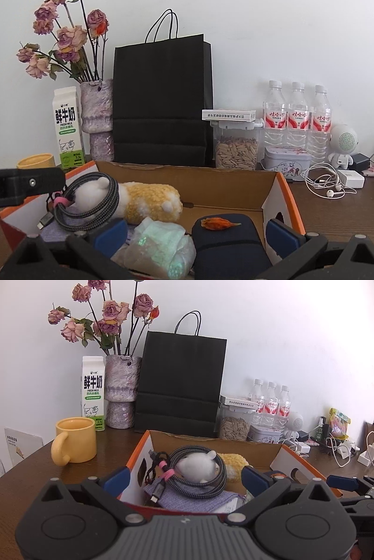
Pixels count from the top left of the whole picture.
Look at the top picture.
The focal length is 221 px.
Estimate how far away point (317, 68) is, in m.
0.488
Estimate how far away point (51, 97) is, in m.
0.703
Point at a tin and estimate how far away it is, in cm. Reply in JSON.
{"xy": [287, 158], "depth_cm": 45.6}
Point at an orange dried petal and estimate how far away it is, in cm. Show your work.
Position in the image: (217, 223)
Endpoints: (200, 223), (240, 223)
Size in pixels = 240 - 200 = 40 px
True size ≈ 4.2 cm
Distance from the camera = focal length · true size / size in pixels = 221 · 4.2 / 40 = 23.2 cm
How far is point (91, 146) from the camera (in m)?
0.596
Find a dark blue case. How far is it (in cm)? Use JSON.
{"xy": [226, 246], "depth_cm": 19.8}
